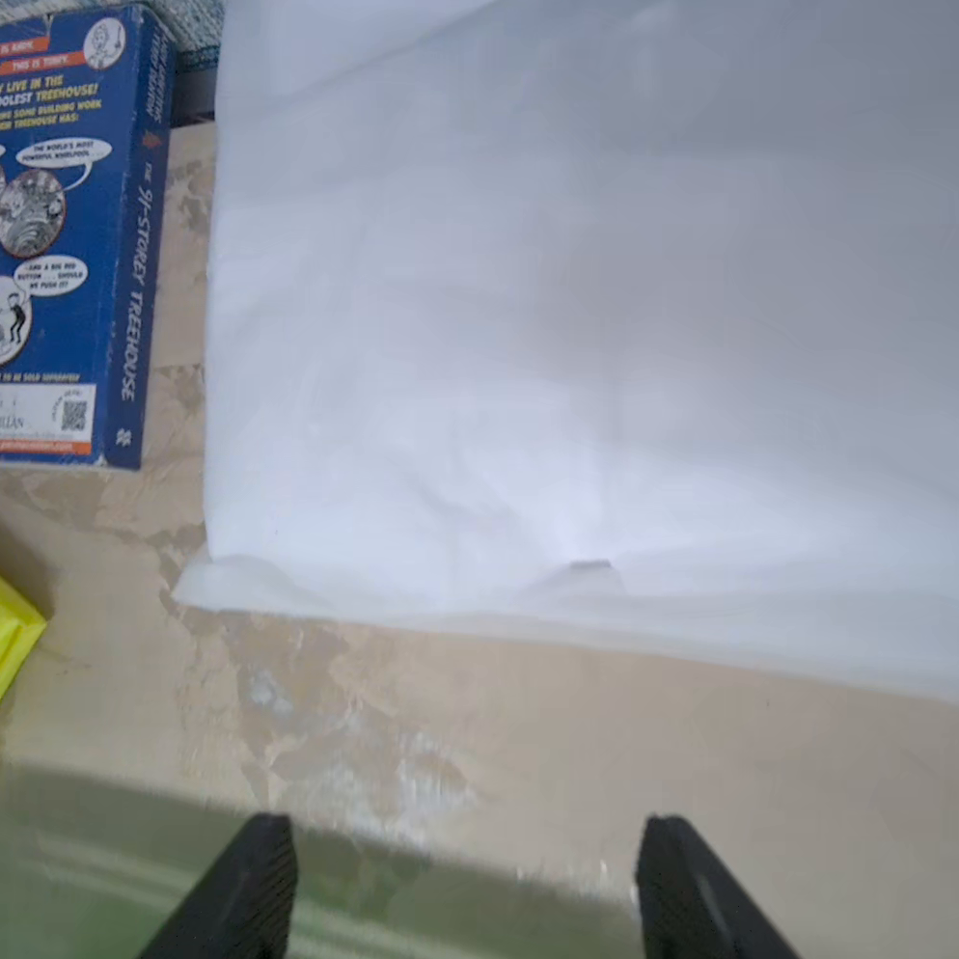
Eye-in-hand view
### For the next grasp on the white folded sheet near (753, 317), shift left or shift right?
right

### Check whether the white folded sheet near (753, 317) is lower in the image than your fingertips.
no

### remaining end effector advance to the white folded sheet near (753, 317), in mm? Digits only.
121

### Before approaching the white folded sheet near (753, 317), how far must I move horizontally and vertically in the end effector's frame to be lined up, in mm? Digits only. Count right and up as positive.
(79, 47)

